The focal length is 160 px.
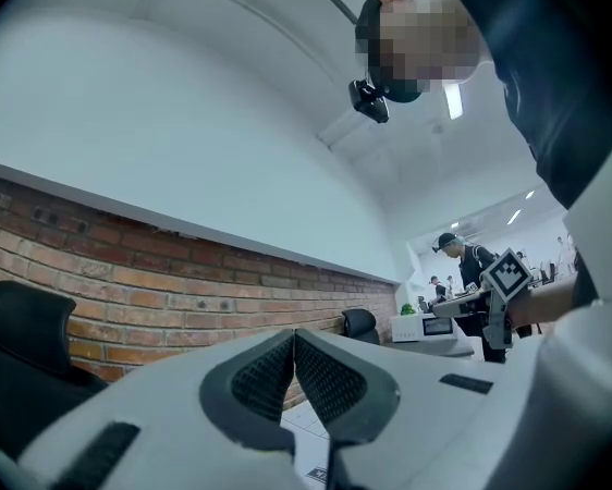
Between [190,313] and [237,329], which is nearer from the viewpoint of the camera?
[190,313]

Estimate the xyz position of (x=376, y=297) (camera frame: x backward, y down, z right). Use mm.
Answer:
(-1728, 584, 789)

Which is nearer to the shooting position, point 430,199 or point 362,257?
point 362,257

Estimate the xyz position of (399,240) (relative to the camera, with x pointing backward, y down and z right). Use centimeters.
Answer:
(-257.4, -8.5, 155.1)

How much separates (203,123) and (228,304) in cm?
77.1

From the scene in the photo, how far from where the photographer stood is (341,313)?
1104mm

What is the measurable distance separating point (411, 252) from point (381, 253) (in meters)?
1.255

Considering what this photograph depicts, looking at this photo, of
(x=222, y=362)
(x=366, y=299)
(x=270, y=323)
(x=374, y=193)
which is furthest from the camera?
(x=374, y=193)

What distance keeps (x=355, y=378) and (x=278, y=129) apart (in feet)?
4.279

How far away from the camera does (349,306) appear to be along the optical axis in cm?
121.6

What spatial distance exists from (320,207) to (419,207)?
2291 mm

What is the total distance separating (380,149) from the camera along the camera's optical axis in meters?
2.099

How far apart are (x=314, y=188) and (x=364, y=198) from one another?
123.9 cm

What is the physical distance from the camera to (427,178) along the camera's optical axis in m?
2.391

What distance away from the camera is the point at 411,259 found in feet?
8.343

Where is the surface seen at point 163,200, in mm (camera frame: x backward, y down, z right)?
(-361, -129, -399)

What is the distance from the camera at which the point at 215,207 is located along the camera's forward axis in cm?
48.9

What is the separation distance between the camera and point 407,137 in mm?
1893

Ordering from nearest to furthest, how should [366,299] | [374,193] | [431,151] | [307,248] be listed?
1. [307,248]
2. [366,299]
3. [431,151]
4. [374,193]

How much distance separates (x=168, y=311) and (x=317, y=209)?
90.5 centimetres

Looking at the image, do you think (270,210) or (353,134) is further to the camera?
(353,134)

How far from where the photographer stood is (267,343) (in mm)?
86

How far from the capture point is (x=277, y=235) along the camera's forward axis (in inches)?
26.34
